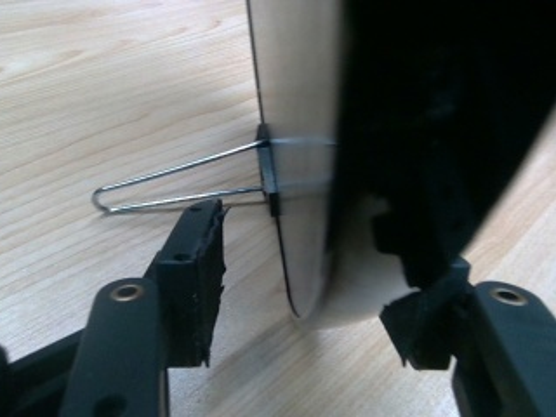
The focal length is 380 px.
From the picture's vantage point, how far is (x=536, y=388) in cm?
5.1

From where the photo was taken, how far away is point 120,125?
194 millimetres

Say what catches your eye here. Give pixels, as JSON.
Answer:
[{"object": "wire hanger", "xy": [171, 179]}]

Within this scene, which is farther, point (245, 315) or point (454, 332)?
point (245, 315)

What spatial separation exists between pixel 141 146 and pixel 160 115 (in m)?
0.029

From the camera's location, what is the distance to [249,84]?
241 mm

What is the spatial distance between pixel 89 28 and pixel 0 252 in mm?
209

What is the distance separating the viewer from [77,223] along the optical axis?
146 mm

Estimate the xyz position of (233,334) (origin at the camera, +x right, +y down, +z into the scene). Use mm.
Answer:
(-15, 42, 124)

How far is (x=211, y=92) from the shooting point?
0.228 meters

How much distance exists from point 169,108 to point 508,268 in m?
0.184

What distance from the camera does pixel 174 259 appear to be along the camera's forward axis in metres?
0.073

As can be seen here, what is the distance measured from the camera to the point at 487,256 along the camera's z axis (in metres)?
0.163

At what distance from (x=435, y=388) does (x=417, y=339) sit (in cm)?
5.4

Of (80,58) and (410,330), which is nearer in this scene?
(410,330)

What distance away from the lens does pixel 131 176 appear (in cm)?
16.9

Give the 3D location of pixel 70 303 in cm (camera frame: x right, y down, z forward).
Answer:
(-7.1, 3.2, 12.4)

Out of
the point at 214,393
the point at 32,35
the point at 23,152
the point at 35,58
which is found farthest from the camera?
the point at 32,35
